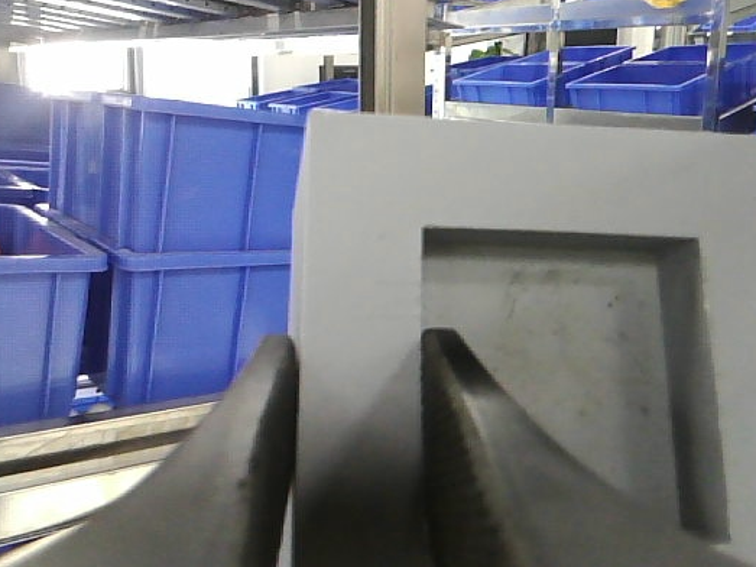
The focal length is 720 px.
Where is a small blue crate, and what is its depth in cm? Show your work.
Location: (161, 174)
Endpoints: (164, 250), (181, 102)
Span in the image = √((181 − 164)² + (250 − 102)²) = 149 px
True span ≈ 15.7 cm
Depth = focal length × true span ÷ span in the image = 720 × 15.7 ÷ 149 = 75.9 cm
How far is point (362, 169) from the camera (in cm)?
12.5
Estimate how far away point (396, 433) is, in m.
0.117
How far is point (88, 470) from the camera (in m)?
0.658
